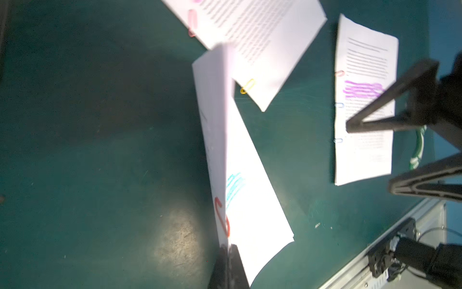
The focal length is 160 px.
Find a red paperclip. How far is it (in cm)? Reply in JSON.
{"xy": [191, 13], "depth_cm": 20.2}
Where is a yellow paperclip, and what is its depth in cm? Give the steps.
Position in the image: (251, 83)
Edges: (241, 93), (254, 80)
Apparent size = √((254 − 241)² + (93 − 80)²) = 18 px
True size ≈ 2.9 cm
Depth = focal length × true size / apparent size = 160 × 2.9 / 18 = 25.8 cm
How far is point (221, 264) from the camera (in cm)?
7.7
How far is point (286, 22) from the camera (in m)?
0.254
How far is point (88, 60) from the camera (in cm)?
17.0
